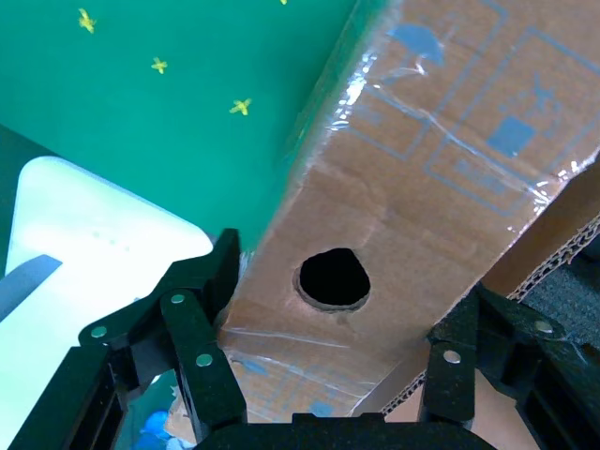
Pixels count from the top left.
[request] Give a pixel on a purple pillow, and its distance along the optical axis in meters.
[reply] not visible
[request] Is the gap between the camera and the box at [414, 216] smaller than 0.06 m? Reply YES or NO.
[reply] NO
